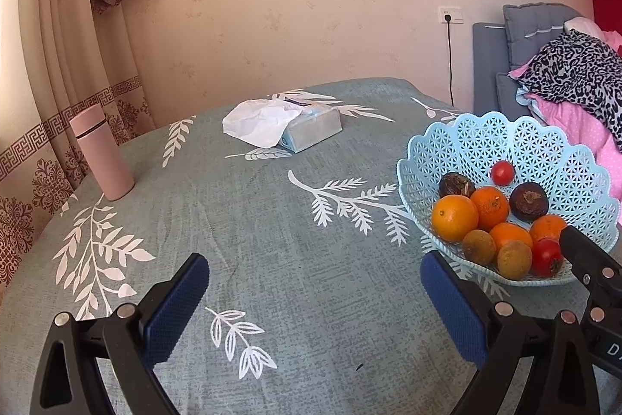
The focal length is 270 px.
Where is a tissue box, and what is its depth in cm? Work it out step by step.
Pixel: (313, 129)
Edges: (305, 148), (323, 105)
Size in pixels = sqrt((323 - 305)**2 + (148 - 105)**2) = 47 px
Real size ~ 7.0 cm
Distance from the camera = focal length * real size / size in pixels = 270 * 7.0 / 47 = 40.2 cm
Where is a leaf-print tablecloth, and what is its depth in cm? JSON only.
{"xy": [274, 239], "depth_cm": 24.3}
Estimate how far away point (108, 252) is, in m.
0.251
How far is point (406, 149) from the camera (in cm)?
33.8
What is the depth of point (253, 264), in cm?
22.1
